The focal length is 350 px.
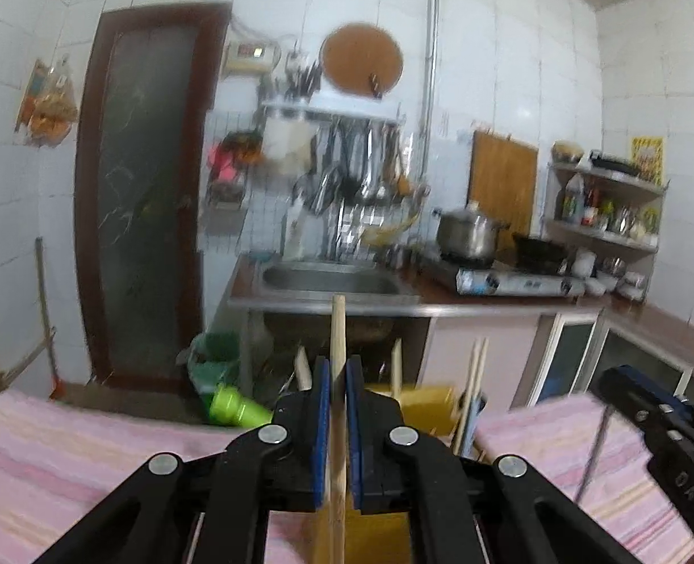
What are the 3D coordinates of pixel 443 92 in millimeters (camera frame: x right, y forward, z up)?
(456, 1431, 883)

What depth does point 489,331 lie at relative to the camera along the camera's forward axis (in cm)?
119.3

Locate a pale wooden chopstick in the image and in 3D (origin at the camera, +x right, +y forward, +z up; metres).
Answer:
(337,465), at (-0.003, 0.103, -0.060)

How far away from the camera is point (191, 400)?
1529mm

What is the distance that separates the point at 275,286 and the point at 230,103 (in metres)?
0.81

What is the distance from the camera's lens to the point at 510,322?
1215 mm

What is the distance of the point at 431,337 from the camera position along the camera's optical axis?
43.31 inches

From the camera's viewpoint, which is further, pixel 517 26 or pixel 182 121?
pixel 517 26

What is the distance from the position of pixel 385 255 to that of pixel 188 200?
876 millimetres

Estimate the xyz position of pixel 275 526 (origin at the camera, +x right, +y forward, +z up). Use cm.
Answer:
(-7.0, 28.4, -24.5)

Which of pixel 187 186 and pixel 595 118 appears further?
pixel 595 118

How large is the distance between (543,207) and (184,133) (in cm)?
184.6

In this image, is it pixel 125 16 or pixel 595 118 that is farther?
pixel 595 118

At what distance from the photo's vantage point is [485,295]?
1175mm

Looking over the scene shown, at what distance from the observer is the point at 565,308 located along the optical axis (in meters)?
1.20

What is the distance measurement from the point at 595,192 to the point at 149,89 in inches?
89.41

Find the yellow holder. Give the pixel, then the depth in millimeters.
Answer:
(428, 402), 287 millimeters

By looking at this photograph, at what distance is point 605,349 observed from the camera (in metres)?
1.24

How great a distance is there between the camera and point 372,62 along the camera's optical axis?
130.8 centimetres
